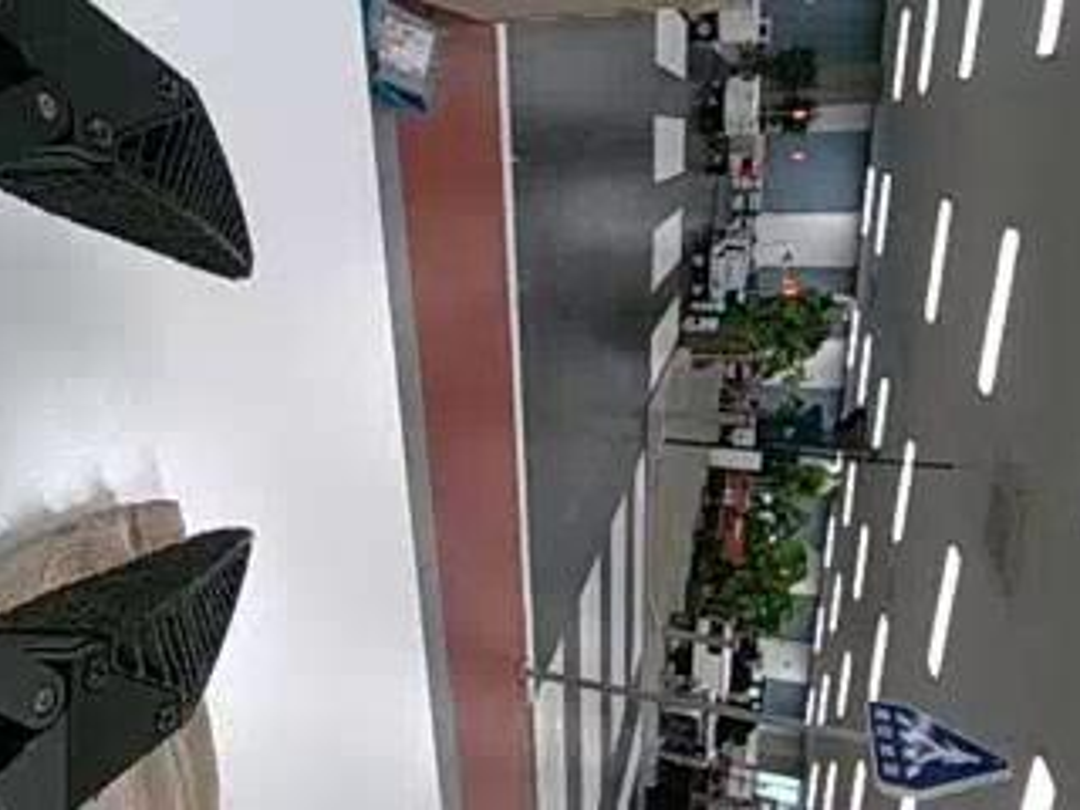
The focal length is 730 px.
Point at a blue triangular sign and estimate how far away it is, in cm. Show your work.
Location: (929, 764)
Opposite edges: (872, 750), (990, 750)
Size in the image = 990 − 872 = 118 px
True size ≈ 45.8 cm
Distance = focal length × true size / size in the image = 730 × 45.8 / 118 = 283.3 cm
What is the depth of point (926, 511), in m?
7.283
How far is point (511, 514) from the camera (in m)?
3.296
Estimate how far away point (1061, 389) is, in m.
4.323
